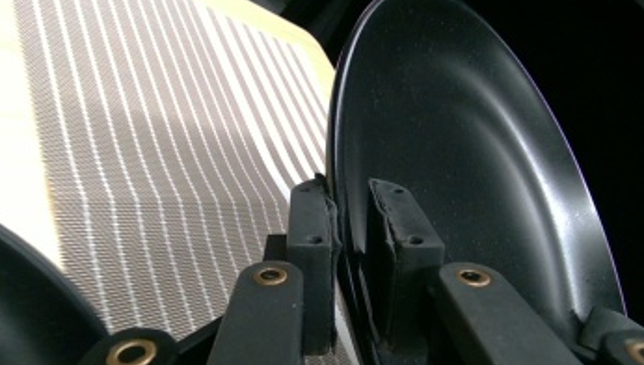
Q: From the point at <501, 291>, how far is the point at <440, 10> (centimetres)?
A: 18.2 cm
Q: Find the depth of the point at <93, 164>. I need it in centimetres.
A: 20.7 cm
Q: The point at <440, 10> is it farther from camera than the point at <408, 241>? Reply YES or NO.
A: YES
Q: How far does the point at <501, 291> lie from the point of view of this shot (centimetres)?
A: 6.8 cm
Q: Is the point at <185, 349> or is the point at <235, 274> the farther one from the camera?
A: the point at <235, 274>
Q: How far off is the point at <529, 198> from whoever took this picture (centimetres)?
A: 23.3 cm
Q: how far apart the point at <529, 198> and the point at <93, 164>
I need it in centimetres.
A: 24.0 cm
